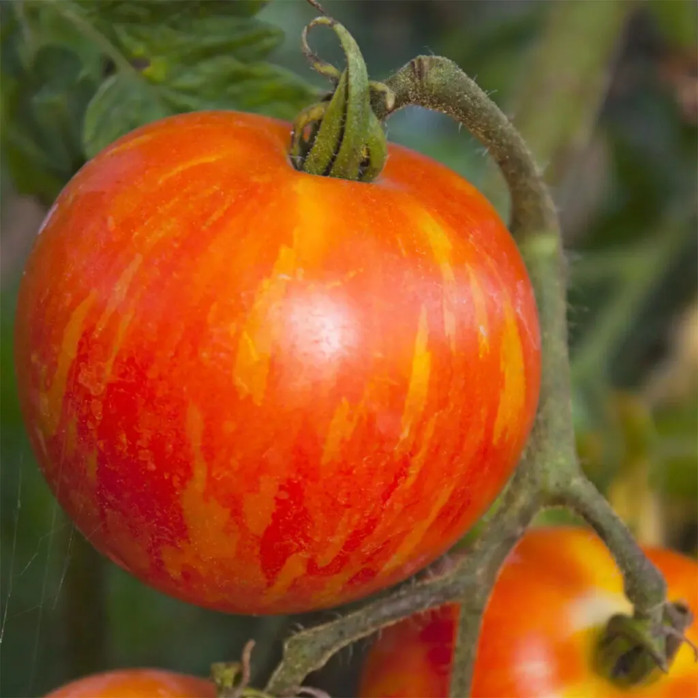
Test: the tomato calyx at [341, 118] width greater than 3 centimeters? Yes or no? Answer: no
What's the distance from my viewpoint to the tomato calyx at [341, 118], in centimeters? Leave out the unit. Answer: 18.1
